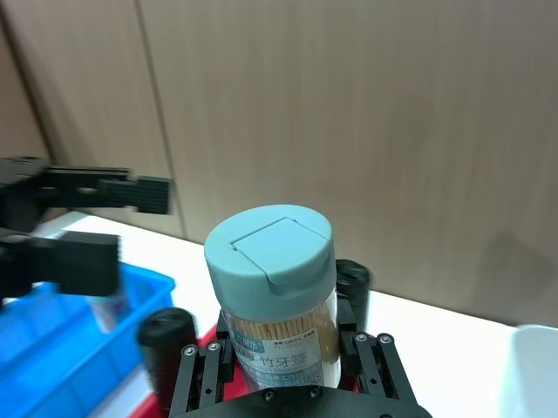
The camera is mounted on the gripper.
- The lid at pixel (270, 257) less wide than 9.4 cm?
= yes
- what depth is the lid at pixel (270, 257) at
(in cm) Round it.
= 11
